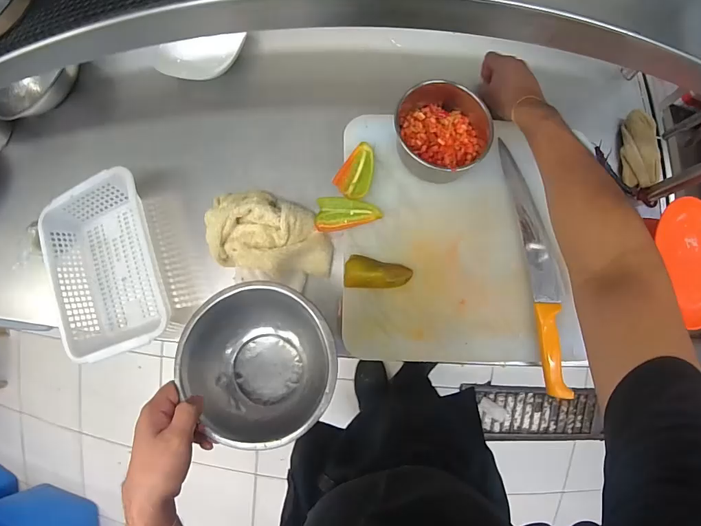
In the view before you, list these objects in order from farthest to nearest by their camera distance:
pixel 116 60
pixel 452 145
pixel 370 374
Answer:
pixel 370 374, pixel 116 60, pixel 452 145

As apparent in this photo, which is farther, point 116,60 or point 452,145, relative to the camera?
point 116,60

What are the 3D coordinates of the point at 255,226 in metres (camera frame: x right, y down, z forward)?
(-0.124, -0.049, 0.546)

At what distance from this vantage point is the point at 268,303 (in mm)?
478

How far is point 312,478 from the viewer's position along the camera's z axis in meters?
0.646

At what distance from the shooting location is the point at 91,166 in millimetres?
651

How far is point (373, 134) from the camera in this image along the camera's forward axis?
584 mm

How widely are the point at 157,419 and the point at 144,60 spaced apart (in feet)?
1.922

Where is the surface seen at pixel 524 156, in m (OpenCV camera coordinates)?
(0.258, -0.157, 0.571)

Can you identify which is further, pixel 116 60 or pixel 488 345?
pixel 116 60

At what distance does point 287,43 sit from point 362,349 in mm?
490

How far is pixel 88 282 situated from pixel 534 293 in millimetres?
693

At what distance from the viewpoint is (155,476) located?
0.328 m

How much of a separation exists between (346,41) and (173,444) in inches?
24.00

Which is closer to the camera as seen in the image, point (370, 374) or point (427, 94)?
point (427, 94)

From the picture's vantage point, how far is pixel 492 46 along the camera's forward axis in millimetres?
612

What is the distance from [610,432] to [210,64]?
705mm

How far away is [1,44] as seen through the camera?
0.201 meters

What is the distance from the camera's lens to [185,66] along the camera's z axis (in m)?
0.610

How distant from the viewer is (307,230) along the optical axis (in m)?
0.564

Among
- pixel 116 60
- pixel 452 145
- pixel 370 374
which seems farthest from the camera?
pixel 370 374

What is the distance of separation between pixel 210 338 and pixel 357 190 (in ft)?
0.906

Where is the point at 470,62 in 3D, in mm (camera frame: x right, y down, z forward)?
(196, -312, 591)
